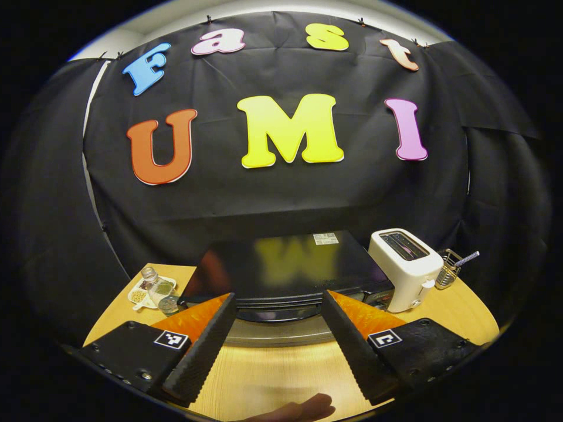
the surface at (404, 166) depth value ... 56.5cm
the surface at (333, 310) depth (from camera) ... 10.8cm
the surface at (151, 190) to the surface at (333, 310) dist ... 71.8cm
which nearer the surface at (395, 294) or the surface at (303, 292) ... the surface at (303, 292)
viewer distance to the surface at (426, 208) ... 60.7cm
